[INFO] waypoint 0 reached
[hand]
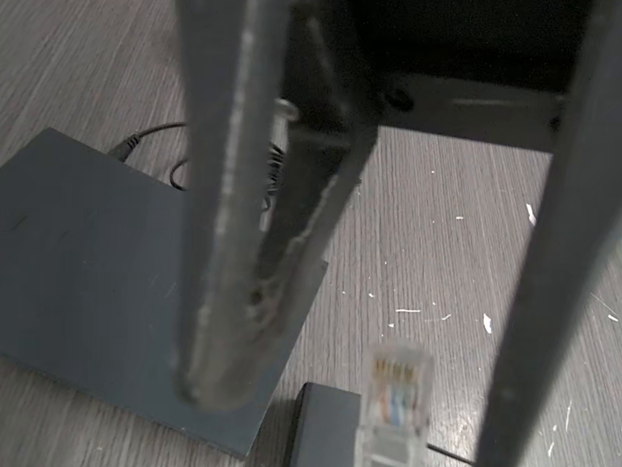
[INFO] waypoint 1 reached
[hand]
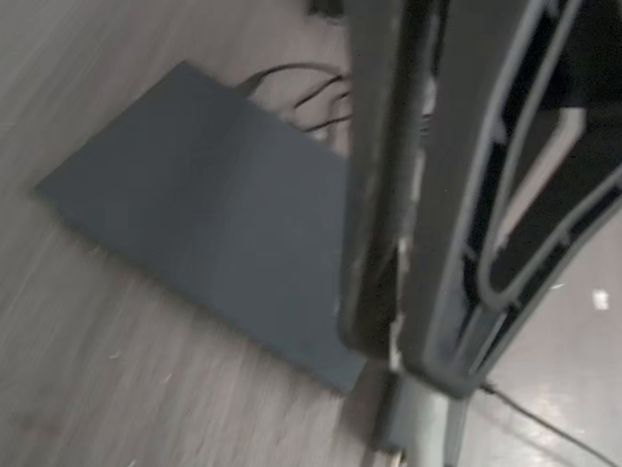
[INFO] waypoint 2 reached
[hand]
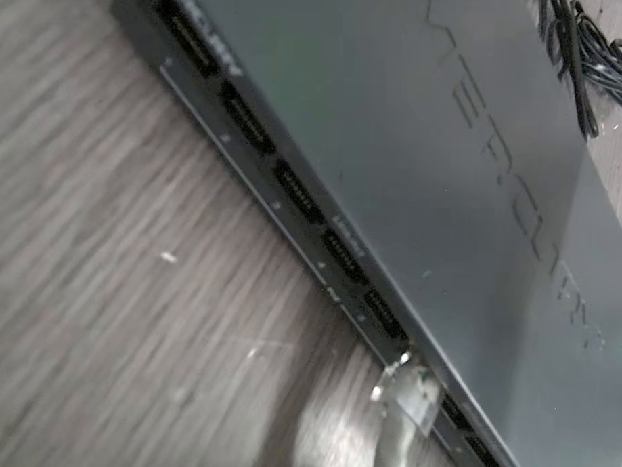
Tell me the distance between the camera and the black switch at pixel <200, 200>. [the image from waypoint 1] 22.6 cm.
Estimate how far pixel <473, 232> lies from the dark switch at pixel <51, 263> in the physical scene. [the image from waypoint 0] 25.9 cm.
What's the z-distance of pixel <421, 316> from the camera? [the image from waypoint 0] 27.7 cm.
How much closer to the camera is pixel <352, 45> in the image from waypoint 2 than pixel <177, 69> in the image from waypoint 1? 17.6 cm.
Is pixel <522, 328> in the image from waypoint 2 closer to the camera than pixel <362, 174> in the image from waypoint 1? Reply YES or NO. NO.
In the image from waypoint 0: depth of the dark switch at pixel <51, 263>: 22.3 cm.
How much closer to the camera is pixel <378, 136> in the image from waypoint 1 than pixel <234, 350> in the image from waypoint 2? 2.1 cm.
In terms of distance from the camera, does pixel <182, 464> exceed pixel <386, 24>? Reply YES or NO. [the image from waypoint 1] YES.
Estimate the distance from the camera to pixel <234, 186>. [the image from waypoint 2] 9.9 cm.
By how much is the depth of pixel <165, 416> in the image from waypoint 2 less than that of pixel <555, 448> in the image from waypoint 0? 16.2 cm.
